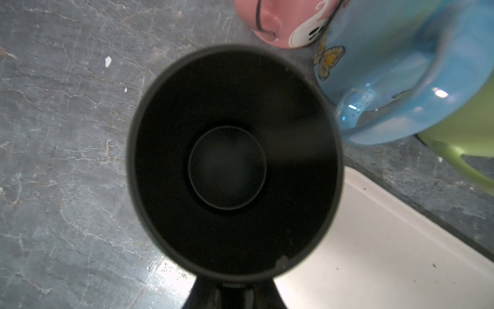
- Getting the blue butterfly mug seen at x=404, y=59 to the handle seen at x=211, y=295 means moving it which way on screen, right or left?
[A] right
[B] left
- [B]
- Does the blue butterfly mug seen at x=404, y=59 lie farther from the camera than the handle seen at x=211, y=295, or closer to it?
[A] farther
[B] closer
- [A]
- Toward the handle seen at x=211, y=295 in the image: is the blue butterfly mug seen at x=404, y=59 moved up or down?
[A] up
[B] down
- [B]
